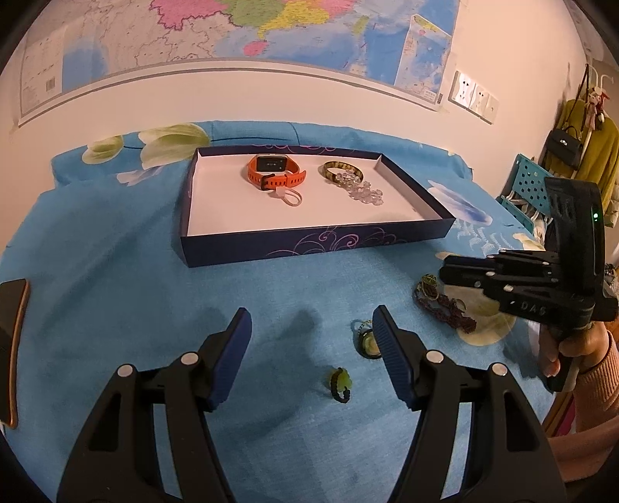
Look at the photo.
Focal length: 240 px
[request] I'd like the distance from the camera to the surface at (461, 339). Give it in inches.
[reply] 6.5
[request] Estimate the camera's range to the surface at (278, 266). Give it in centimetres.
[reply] 19.2
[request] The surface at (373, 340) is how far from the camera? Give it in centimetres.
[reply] 14.9
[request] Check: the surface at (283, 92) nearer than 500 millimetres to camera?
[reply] yes
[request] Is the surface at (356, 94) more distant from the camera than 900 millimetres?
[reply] no
